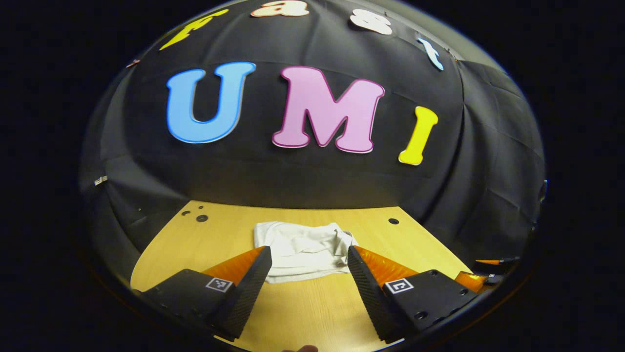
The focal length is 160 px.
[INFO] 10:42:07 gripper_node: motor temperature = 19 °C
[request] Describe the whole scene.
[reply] A wide-angle view shows a white piece of cloth lying on a light wooden table, with the two black and orange jaws of a gripper reaching in from the bottom. Behind the table hangs a dark fabric backdrop with large colourful letters on it. The edges of the picture are black.
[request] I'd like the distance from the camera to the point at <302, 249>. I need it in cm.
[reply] 43.4 centimetres
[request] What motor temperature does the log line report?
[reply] The log line reports a motor temperature of 19 °C.
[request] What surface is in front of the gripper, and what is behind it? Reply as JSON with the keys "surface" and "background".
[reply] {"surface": "light wooden table", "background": "black fabric with colourful letters"}
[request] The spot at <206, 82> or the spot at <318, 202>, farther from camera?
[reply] the spot at <318, 202>
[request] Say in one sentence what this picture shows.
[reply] It shows a gripper facing a crumpled white cloth on a table, with colourful letters on a black backdrop behind.
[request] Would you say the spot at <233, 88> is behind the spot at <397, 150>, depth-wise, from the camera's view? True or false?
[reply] false
